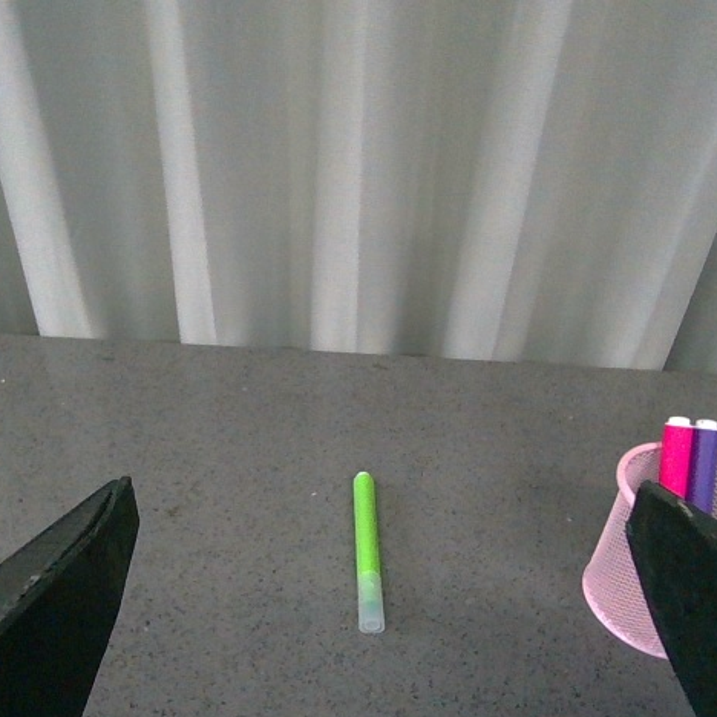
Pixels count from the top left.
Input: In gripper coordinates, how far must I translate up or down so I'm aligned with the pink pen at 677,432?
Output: It's 11.5 centimeters down.
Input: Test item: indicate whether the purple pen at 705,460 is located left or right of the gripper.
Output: Right, that's it.
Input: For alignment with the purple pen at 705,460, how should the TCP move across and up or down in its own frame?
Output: Move 18.9 centimeters right and 12.5 centimeters down.
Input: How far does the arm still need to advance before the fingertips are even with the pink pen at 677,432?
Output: The pink pen at 677,432: 18.3 centimeters.
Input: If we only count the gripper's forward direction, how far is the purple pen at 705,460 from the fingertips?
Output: 17.2 centimeters or so.
